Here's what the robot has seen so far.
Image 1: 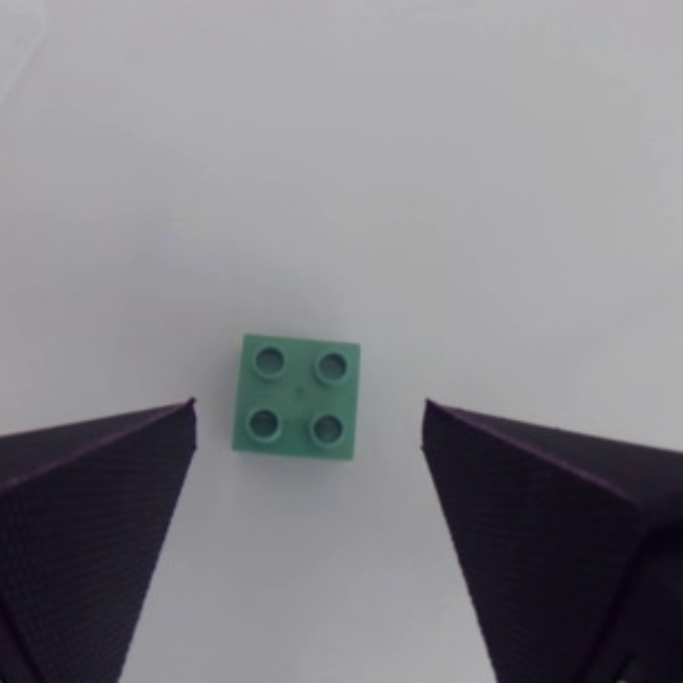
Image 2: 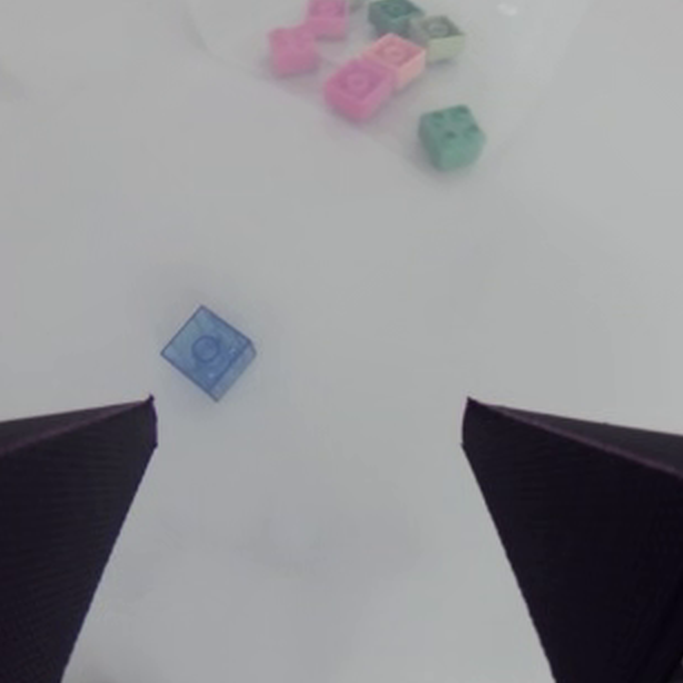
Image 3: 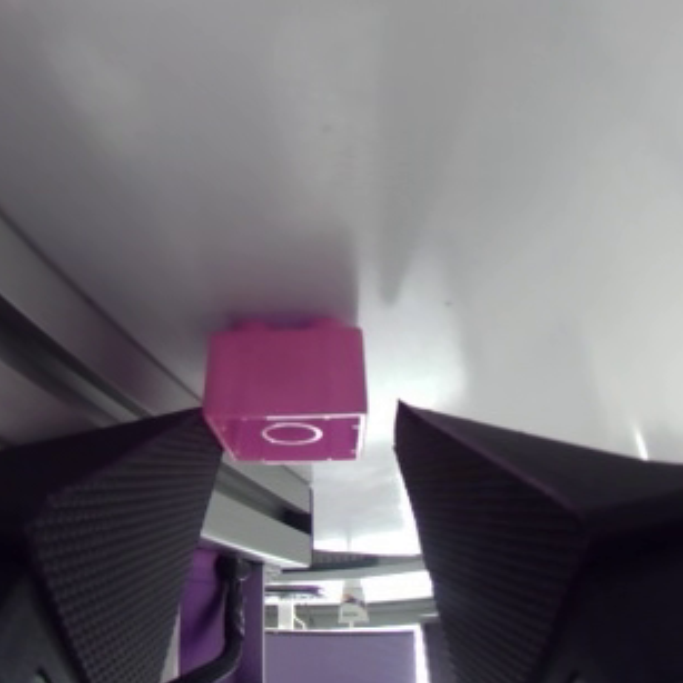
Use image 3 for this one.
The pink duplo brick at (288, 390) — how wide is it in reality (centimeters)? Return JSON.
{"value_cm": 3.5}

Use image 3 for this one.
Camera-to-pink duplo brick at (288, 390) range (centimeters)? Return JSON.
{"value_cm": 10.6}

